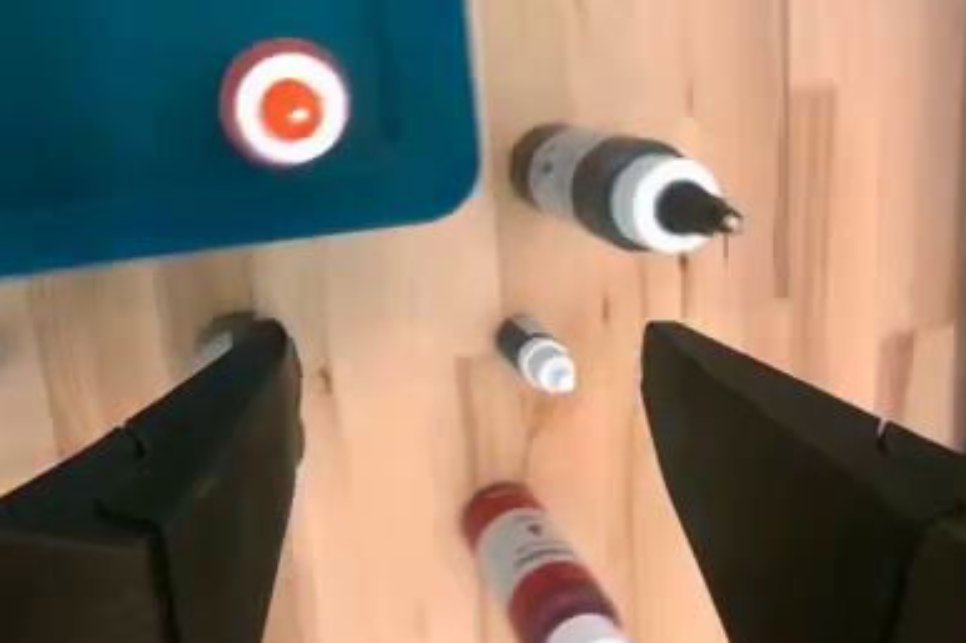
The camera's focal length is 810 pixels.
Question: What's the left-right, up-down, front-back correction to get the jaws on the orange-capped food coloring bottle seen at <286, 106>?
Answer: Left 3.7 centimeters / up 1.1 centimeters / forward 9.4 centimeters.

